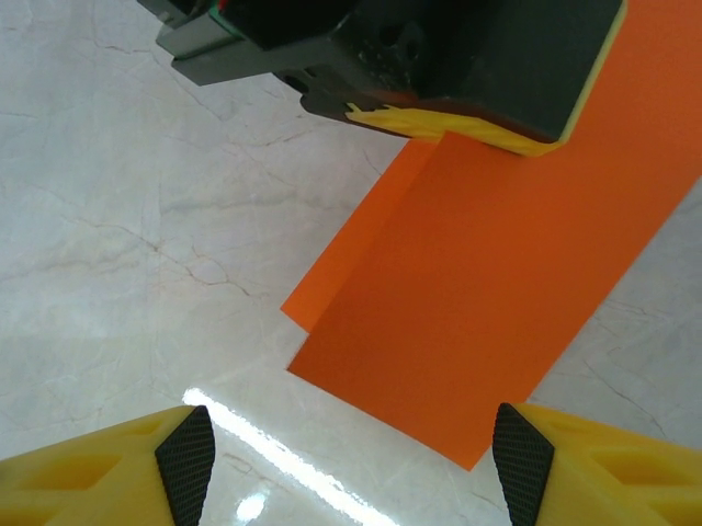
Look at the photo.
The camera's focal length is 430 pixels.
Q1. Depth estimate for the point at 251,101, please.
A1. 20 centimeters

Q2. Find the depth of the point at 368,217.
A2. 18 centimeters

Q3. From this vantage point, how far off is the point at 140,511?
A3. 6 centimeters

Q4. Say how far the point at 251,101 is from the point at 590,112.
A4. 14 centimeters

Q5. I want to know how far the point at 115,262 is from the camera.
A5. 20 centimeters

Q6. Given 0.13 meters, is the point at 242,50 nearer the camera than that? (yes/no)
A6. Yes

